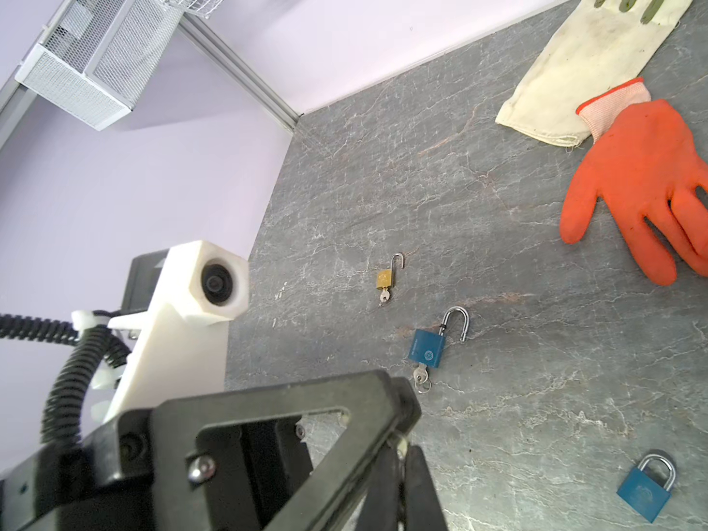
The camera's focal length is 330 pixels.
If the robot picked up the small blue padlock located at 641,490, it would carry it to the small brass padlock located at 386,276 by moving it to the left in the frame.
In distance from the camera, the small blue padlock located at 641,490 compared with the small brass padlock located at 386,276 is closer.
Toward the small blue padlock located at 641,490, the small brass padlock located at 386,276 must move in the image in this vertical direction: down.
